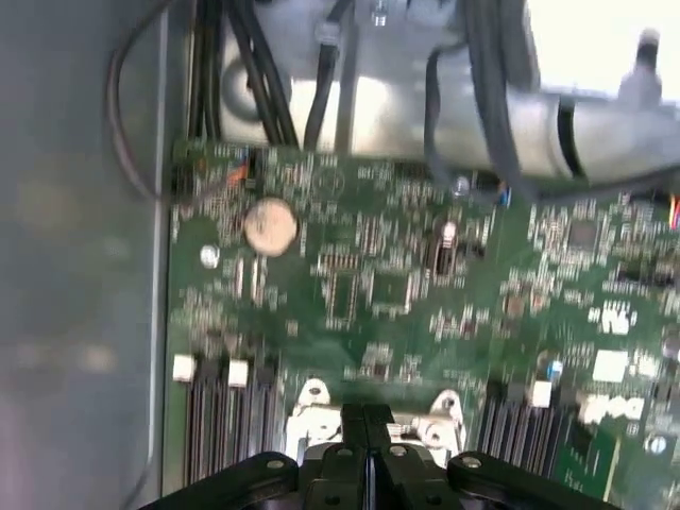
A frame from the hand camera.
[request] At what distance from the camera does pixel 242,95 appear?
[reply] 0.173 meters
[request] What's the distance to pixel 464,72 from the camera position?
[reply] 0.171 meters
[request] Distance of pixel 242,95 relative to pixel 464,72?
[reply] 0.092 meters
